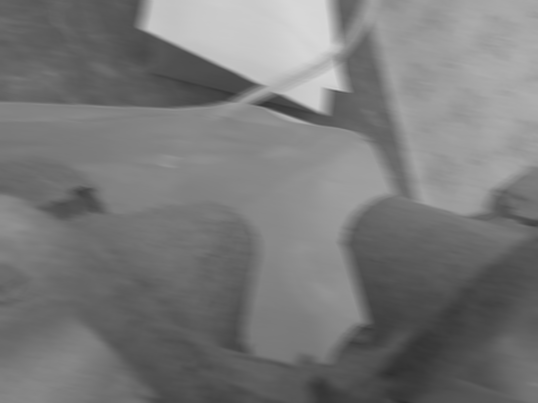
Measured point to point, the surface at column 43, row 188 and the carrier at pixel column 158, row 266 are 4 cm apart.
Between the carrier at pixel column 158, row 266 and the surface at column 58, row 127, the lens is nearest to the carrier at pixel column 158, row 266.
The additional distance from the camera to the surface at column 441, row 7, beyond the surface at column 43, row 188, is 51 cm.
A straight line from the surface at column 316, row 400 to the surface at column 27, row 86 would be 40 cm long.
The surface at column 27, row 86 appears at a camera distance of 38 cm.
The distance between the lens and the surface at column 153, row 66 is 45 cm.
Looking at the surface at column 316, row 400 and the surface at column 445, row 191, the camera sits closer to the surface at column 316, row 400.
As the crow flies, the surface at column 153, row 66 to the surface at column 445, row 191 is 42 cm.
